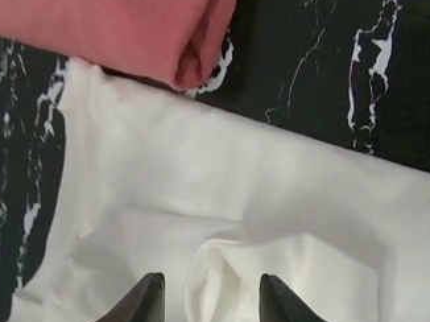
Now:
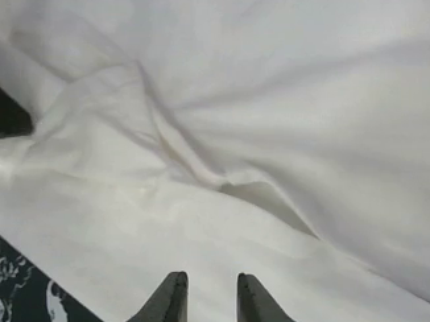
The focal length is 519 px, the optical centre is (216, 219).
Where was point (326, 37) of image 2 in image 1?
out of view
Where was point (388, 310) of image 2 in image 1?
out of view
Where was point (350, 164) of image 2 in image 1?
out of view
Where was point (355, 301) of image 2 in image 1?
out of view
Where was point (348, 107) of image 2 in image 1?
out of view
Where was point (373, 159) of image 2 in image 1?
out of view
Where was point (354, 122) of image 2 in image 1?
out of view
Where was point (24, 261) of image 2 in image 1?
out of view
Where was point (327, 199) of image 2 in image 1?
out of view
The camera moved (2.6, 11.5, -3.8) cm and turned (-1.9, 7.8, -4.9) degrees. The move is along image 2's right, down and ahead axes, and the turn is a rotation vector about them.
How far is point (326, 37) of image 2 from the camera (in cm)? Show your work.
In image 1: out of view, so can't triangulate
Estimated depth ~ 24.6 cm
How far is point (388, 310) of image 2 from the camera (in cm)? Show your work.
In image 1: out of view, so can't triangulate
Estimated depth ~ 22.8 cm
